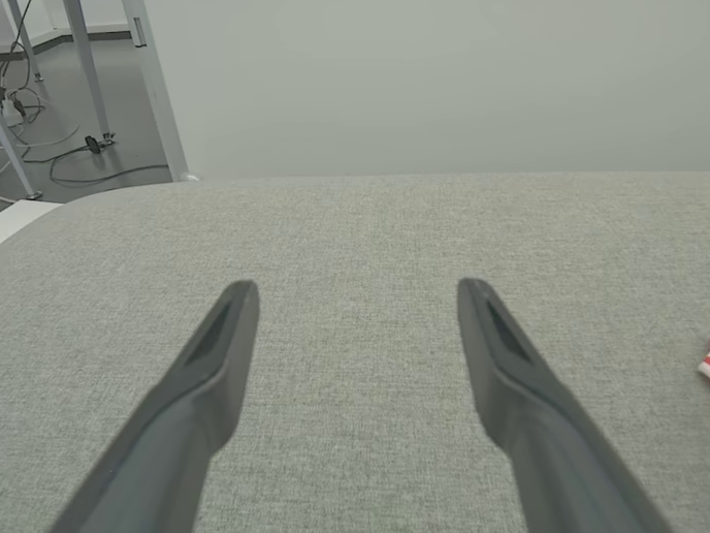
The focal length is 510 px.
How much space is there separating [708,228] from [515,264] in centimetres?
13.5

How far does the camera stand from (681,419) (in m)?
0.210

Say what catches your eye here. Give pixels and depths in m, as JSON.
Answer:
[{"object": "pale wall", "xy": [555, 30], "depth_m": 0.546}]

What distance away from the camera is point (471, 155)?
2.129ft

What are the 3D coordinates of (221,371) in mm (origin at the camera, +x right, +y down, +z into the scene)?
(-21, 16, 78)

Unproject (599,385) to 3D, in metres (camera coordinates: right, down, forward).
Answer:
(0.109, 0.053, 0.226)

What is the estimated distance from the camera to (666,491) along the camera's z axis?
7.40 inches

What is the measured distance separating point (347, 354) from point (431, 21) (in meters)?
0.451

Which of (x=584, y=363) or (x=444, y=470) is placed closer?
(x=444, y=470)

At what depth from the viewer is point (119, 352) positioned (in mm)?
267

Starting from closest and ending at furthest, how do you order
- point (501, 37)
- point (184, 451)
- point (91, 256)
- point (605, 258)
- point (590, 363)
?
point (184, 451)
point (590, 363)
point (605, 258)
point (91, 256)
point (501, 37)

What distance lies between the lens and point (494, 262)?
0.305m

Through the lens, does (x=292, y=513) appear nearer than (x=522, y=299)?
Yes

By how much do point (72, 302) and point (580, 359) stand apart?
294mm

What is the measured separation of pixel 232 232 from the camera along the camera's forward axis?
0.359 m

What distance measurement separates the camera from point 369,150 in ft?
2.184

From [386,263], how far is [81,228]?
259 millimetres

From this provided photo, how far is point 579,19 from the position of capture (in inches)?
21.10
